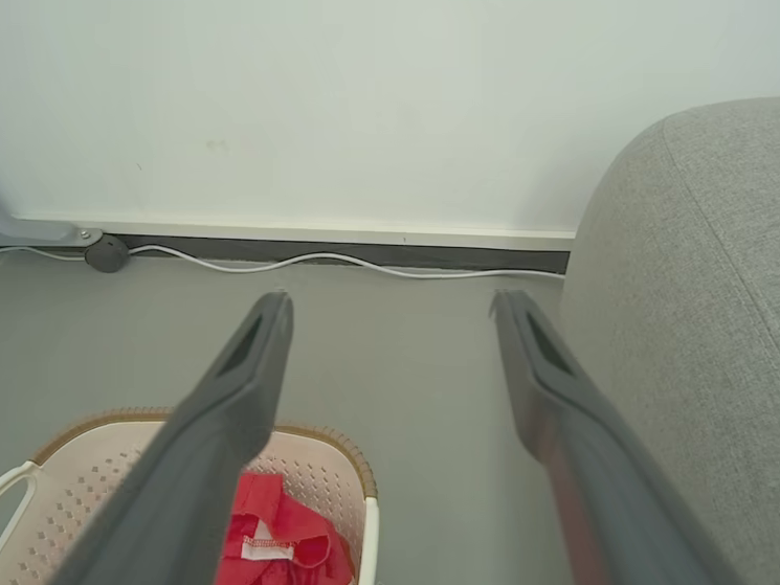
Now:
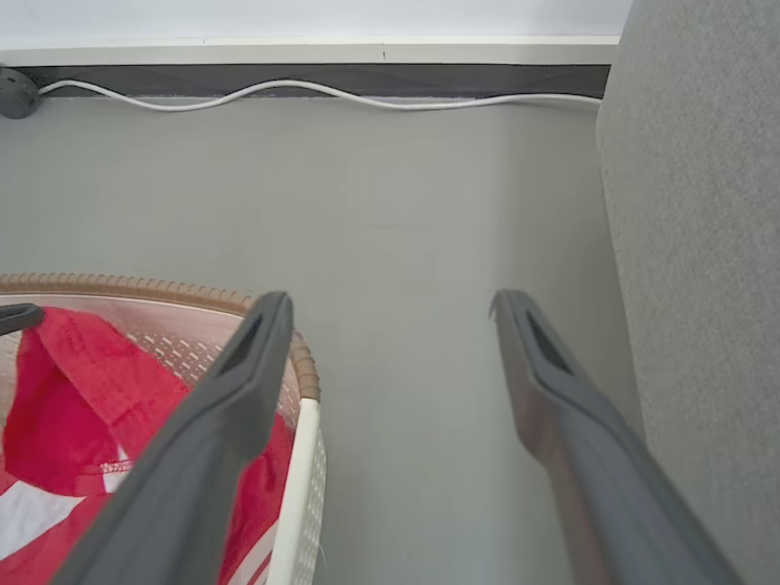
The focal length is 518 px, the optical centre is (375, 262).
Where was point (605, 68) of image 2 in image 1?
[566, 253]
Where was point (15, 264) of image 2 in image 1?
[109, 393]
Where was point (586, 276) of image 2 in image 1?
hidden
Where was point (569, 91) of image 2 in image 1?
[540, 269]
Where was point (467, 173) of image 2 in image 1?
[467, 330]
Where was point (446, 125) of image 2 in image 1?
[450, 291]
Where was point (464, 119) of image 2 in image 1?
[463, 287]
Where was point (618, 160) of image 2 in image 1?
[571, 335]
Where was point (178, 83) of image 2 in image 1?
[241, 251]
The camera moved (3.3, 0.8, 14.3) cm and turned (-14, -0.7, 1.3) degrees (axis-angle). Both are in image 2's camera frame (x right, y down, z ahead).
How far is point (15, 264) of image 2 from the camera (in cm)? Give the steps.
Match in image 1: (109, 393)
Lens distortion: small
Corrected for the turn = (109, 393) rotated by (14, 0.7, -1.3) degrees = (127, 269)
Parallax in x = 127 − 15 = 112 px
Pixels from centre = 127 − 375 = -248 px
Depth = (focal length × move right − pixels from centre × move ahead) ÷ parallax = (518 × 3.3 − (-248) × 14.3) ÷ 112 = (1709.4 − (-3546.4)) ÷ 112 = 5255.8 ÷ 112 = 46.9 cm
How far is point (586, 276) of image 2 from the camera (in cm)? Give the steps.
Match in image 1: hidden, so can't triangulate
Depth by eye ≈ 39.0 cm
